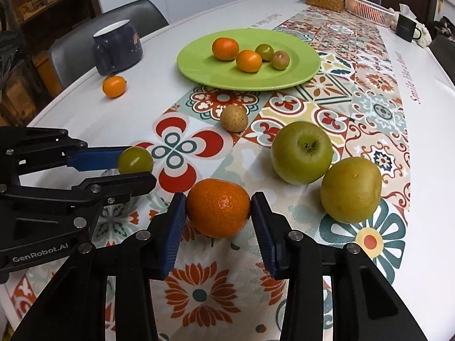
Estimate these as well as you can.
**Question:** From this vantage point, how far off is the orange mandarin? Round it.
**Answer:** Around 0.10m.

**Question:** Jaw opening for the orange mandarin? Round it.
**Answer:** Around 0.04m.

